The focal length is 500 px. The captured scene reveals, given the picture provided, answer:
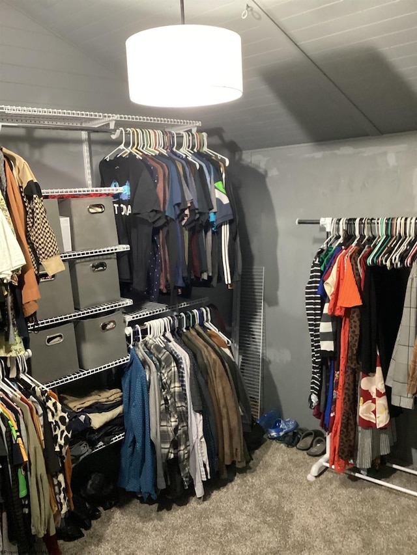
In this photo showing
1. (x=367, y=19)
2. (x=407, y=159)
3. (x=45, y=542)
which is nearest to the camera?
(x=367, y=19)

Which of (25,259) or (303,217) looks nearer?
(25,259)

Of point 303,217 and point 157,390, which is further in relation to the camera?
point 303,217

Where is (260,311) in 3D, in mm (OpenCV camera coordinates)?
(365, 239, 3539)

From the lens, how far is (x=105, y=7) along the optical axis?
88.6 inches

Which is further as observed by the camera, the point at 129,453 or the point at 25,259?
the point at 129,453

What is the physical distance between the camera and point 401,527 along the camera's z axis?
2432 mm

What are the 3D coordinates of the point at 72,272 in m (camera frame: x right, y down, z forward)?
(-0.67, -0.02, 2.46)

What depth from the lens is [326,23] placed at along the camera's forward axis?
2014 mm

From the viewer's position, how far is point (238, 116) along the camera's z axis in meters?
2.98

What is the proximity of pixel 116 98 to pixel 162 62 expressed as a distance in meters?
1.47

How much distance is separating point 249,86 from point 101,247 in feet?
3.71

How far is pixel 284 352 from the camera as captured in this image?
3459 millimetres

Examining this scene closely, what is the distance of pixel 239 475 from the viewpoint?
9.57 feet

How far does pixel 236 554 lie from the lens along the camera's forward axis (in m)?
2.30

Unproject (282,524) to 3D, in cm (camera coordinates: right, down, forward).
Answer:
(37, 123, 249)

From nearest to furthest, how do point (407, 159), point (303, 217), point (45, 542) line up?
point (45, 542) → point (407, 159) → point (303, 217)

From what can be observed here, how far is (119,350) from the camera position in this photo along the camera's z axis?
2611 millimetres

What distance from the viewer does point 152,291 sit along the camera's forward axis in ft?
8.78

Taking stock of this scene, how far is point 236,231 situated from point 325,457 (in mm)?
1408

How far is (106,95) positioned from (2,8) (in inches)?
26.0

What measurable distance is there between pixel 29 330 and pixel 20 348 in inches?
6.4

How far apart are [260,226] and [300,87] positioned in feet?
3.69
